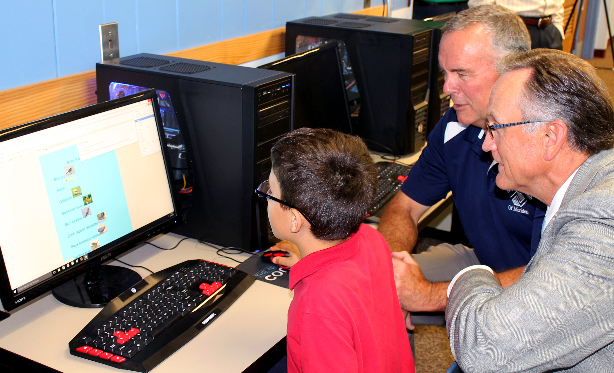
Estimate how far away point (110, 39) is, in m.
1.535
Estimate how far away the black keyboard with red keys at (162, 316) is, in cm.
110.6
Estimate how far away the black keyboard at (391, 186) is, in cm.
190.9
